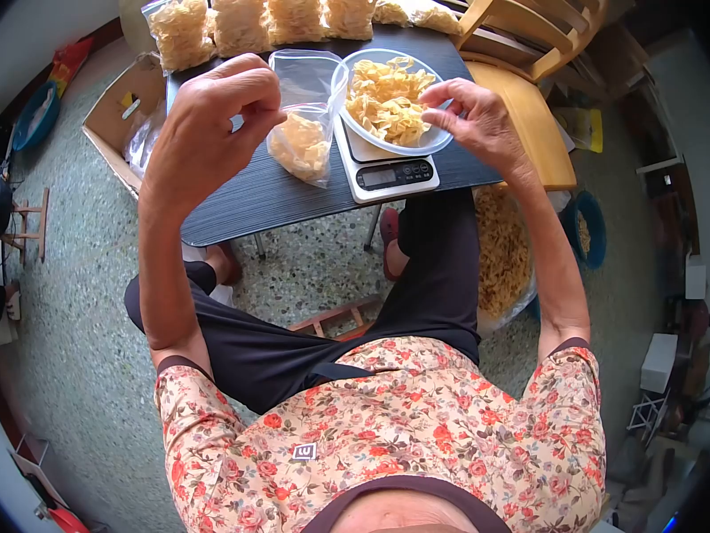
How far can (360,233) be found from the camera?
90.6 cm

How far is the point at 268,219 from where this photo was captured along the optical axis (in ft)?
1.138

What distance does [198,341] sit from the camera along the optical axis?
1.011 feet

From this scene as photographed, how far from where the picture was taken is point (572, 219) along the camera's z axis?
1.114m

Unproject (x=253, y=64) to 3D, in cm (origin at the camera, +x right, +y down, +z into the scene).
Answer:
(-6.7, -13.6, 13.7)

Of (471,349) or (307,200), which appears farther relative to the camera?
(471,349)

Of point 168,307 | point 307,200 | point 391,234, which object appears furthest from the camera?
point 391,234

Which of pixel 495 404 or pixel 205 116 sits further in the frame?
pixel 495 404

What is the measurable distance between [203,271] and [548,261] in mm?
651

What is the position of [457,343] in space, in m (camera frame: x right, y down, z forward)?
(0.188, 0.141, 0.462)

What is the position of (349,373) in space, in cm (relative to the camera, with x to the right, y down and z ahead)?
(-0.6, 14.2, 34.5)

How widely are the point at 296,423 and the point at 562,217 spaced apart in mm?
1573

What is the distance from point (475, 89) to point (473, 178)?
23.3cm

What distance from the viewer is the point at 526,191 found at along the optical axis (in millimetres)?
235

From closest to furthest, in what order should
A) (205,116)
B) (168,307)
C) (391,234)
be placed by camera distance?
(205,116)
(168,307)
(391,234)

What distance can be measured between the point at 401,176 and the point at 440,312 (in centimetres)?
24.3

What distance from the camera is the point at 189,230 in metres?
0.322

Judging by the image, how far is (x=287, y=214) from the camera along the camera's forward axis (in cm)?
35.4

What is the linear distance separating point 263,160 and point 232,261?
0.519m

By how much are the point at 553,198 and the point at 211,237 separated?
1290 mm

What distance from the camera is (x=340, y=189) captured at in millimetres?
372

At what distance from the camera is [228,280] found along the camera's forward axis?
759 mm

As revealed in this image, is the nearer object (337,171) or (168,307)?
(168,307)
